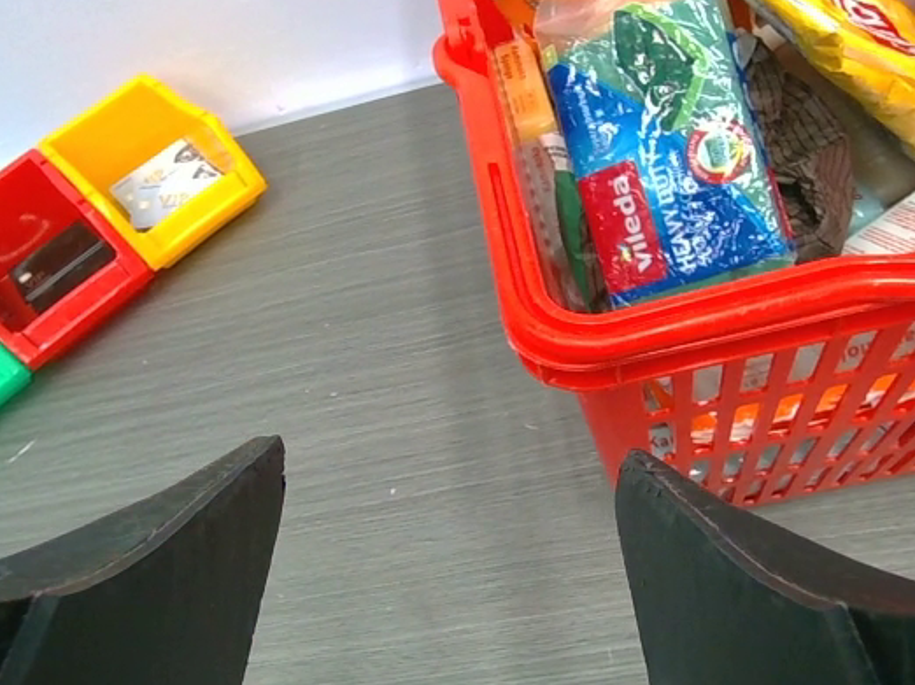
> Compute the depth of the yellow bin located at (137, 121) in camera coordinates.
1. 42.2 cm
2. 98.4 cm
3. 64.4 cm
3.
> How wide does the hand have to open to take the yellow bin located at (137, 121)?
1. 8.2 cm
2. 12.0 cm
2.
